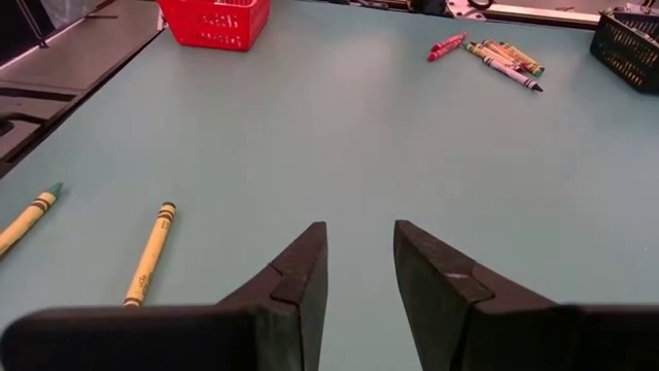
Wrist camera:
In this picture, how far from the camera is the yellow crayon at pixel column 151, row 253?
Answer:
19.4 centimetres
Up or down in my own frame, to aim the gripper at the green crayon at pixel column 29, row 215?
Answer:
down
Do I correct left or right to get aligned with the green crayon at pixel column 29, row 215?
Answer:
left
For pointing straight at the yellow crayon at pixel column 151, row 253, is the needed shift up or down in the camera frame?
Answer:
down
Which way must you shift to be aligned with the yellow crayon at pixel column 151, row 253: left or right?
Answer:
left
